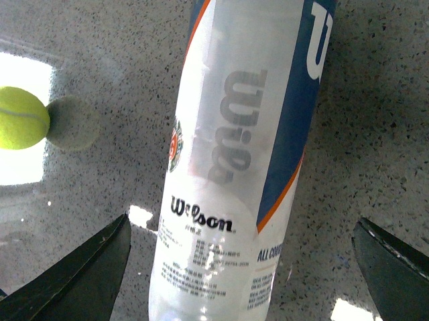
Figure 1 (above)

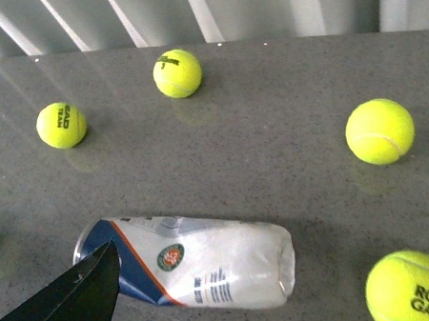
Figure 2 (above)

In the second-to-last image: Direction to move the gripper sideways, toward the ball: left.
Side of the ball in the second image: right.
